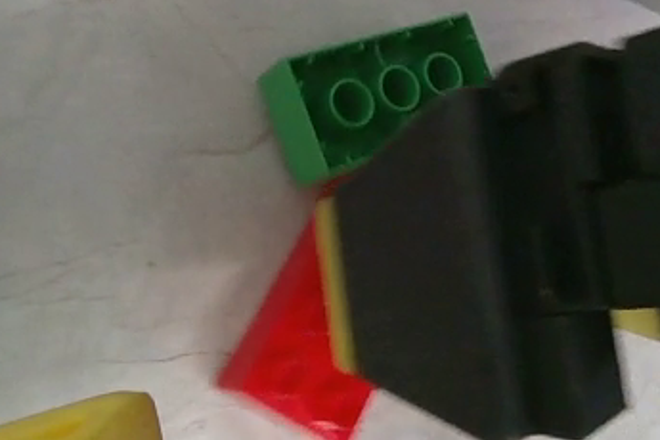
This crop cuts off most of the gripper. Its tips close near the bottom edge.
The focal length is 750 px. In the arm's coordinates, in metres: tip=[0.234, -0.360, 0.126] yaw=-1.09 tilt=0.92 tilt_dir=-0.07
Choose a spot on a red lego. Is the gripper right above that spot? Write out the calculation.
Red lego: at (280, 368)
Where the gripper would land: (160, 410)
Error right in the image ≈ 0.022 m
Error up in the image ≈ 0.010 m
Image right, in the arm's axes = (cos(yaw), sin(yaw)) = (cos(-1.09), sin(-1.09)) = (0.462, -0.887)
Image up, in the arm's axes = (-sin(yaw), cos(yaw)) = (0.887, 0.462)
Move = error right × image right + error up × image up = 0.022 × (0.462, -0.887) + 0.010 × (0.887, 0.462) = (0.019, -0.015) m
New position = tip + move = (0.234, -0.360) + (0.019, -0.015) = (0.253, -0.375) m
Distance to move = √(0.019² + (-0.015)²) = 0.024 m
Lined up (within 0.02 m)? 0.024 ≥ 0.02, so no
